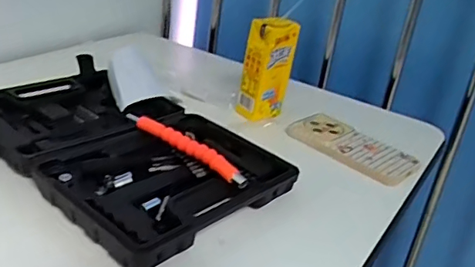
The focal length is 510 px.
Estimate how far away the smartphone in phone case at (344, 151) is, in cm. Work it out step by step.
Edge pixels: (295, 121), (408, 176)
Real size ≈ 15.7 cm
Size in pixels = √((408 − 295)² + (176 − 121)²) = 126 px
Depth = focal length × real size ÷ size in pixels = 510 × 15.7 ÷ 126 = 63.5 cm
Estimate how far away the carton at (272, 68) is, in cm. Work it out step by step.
Edge pixels: (277, 16), (257, 121)
Real size ≈ 14.0 cm
Size in pixels = √((277 − 257)² + (121 − 16)²) = 107 px
Depth = focal length × real size ÷ size in pixels = 510 × 14.0 ÷ 107 = 66.7 cm
